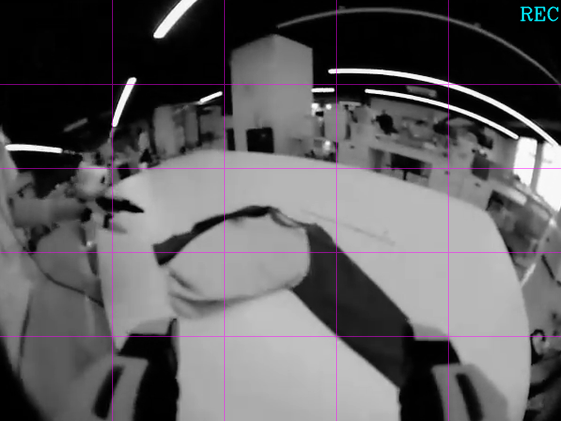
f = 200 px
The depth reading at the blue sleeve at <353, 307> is 10.7 inches.
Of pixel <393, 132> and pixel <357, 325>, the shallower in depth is pixel <357, 325>.
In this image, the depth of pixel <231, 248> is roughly 16.0 inches.
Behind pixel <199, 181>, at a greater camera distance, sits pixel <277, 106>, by 68.8 inches.
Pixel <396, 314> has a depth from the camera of 9.7 inches.
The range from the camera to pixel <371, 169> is 95.1 inches.
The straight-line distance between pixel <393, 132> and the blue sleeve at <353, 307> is 222.1 inches.
